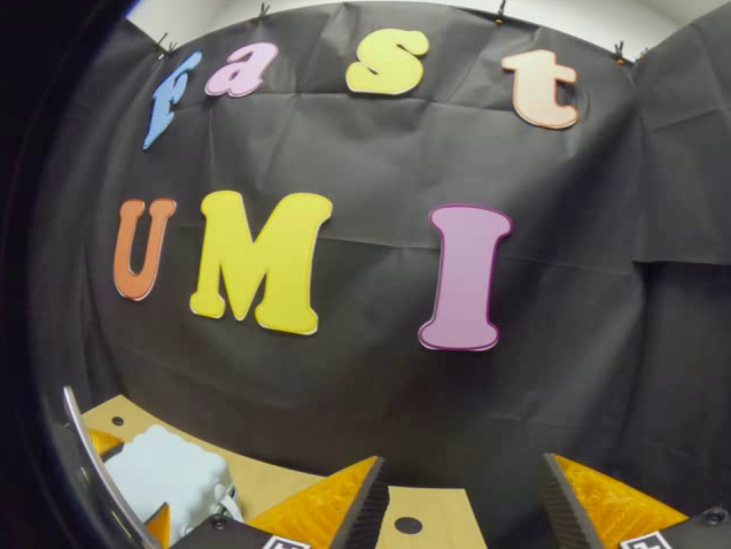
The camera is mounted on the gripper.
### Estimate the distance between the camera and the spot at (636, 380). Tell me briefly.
The depth is 28.8 inches.

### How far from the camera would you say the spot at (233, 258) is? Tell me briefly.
Around 32.7 inches.

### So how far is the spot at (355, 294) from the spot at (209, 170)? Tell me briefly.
Close to 20.2 inches.

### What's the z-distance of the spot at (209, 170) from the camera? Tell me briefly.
Close to 33.6 inches.

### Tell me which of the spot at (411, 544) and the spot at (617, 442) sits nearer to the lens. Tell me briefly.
The spot at (411, 544).

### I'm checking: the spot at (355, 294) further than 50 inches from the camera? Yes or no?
No.

